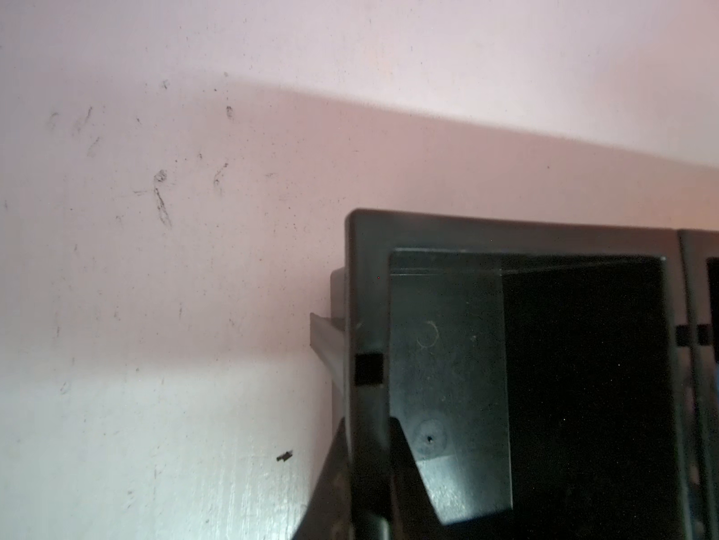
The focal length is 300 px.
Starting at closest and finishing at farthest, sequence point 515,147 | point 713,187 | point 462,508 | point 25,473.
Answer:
point 25,473
point 462,508
point 515,147
point 713,187

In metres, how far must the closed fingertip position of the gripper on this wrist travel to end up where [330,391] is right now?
0.057

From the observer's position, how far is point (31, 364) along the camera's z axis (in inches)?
4.74

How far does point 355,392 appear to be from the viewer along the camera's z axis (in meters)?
0.071

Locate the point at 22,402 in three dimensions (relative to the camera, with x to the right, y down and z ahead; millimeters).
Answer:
(-130, 47, 119)

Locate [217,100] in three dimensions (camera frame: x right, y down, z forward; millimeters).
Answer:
(-68, -76, 144)

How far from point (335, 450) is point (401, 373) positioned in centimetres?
8.4

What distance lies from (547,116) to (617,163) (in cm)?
6.5

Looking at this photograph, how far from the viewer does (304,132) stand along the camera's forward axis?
0.154m

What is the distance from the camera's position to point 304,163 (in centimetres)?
15.3

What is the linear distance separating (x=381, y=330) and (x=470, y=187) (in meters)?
0.132

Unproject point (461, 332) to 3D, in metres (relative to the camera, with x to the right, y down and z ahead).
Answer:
(0.057, 0.033, 0.168)

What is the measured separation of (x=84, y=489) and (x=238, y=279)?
0.312ft

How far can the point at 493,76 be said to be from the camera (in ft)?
0.613

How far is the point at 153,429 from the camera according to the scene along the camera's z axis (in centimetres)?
12.9

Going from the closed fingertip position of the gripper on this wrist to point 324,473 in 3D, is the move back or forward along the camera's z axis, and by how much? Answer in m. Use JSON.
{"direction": "back", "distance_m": 0.023}

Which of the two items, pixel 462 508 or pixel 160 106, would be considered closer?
pixel 160 106

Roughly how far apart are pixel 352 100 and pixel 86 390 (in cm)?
17.2

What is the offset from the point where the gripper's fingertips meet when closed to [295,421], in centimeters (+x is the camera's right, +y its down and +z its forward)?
(-3.1, 1.7, 5.0)

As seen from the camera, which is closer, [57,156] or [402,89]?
[57,156]

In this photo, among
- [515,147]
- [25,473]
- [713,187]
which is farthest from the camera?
[713,187]

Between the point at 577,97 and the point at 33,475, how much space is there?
34.3 centimetres

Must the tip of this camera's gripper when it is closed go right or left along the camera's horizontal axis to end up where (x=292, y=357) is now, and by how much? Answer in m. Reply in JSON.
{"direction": "left", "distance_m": 0.033}

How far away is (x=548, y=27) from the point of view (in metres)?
0.202

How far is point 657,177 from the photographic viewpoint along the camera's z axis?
220 millimetres

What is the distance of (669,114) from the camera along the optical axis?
22.9cm
